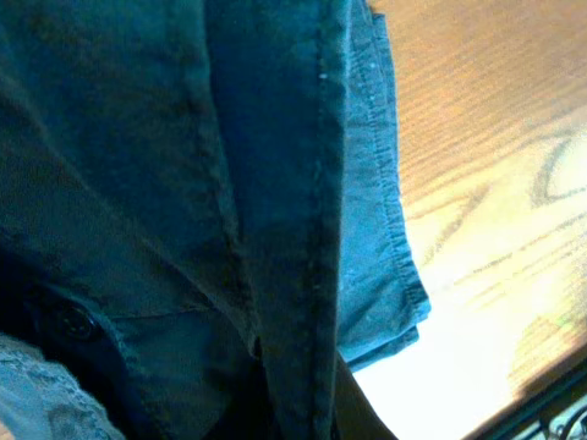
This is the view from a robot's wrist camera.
**Question:** What distance is point (400, 187) from the camera at (millimetres)? Tell me briefly.
**Answer:** Around 283 mm.

**Question:** From this vantage point, how far off is point (546, 271) (millimetres)? Tell me briefly.
**Answer:** Looks like 336 mm.

**Question:** How much distance lies between point (521, 301) and point (369, 322), point to point (millimetres)? Tell me briefly.
**Answer:** About 146 mm.

**Question:** Work out how far point (369, 322) is from the camera's viewpoint. (in millimetres) Tell me briefly.
**Answer:** Close to 293 mm.

**Question:** From point (546, 271), how far is point (520, 78) (millimetres)? Tell me briefly.
**Answer:** Around 164 mm, point to point.

**Question:** Point (521, 301) vs point (388, 253), which is nearer the lens? Tell me briefly.
**Answer:** It's point (388, 253).

**Question:** How far off is point (442, 18) from point (388, 253) (millimetres)? Tell me briefly.
**Answer:** They're about 166 mm apart.

